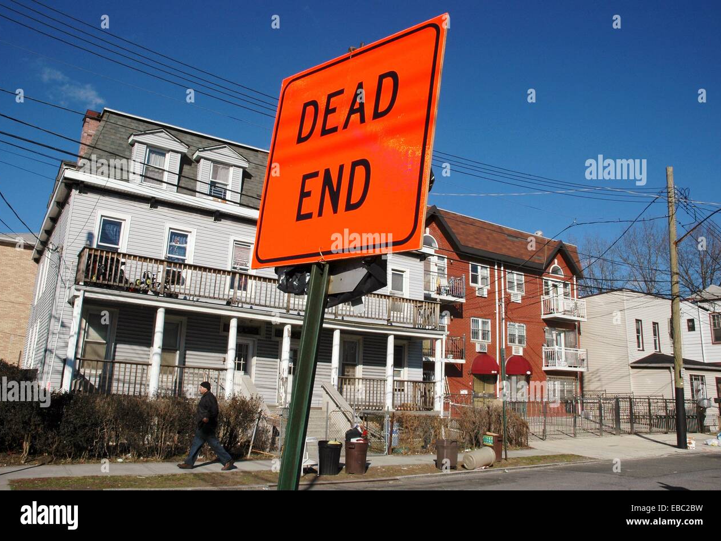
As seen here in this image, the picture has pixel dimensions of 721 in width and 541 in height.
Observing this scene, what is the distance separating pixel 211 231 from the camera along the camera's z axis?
71.1 feet

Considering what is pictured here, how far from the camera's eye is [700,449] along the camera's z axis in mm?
23644

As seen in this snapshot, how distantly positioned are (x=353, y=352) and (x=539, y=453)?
8.64 meters

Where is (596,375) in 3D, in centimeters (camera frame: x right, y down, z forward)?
(1562, 691, 3809)

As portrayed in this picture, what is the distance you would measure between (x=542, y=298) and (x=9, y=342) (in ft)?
101

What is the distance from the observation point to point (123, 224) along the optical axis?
19876mm

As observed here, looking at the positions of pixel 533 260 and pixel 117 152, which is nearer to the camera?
pixel 117 152

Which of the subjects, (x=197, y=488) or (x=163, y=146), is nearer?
(x=197, y=488)

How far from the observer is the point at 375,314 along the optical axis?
23608 mm

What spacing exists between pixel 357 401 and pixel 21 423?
1194 centimetres

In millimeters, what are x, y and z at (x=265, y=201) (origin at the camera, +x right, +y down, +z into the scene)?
(-514, -372, 3116)

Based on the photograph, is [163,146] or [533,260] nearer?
[163,146]

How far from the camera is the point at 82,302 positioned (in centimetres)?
1716

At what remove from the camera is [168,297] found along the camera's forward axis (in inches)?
741

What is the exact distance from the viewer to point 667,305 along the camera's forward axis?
40.1 m

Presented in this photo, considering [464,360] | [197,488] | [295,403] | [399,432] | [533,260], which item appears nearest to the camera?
[295,403]

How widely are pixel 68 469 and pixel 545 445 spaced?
16737 millimetres

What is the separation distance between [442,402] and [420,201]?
22008 mm

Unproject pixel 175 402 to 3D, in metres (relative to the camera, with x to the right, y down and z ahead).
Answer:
(-4.50, 3.20, 14.02)

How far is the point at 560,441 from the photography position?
23796 mm

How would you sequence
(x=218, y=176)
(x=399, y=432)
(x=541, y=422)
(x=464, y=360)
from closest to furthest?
1. (x=399, y=432)
2. (x=218, y=176)
3. (x=541, y=422)
4. (x=464, y=360)

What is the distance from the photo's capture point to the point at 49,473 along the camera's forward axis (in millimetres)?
11098

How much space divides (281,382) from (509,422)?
8.30 metres
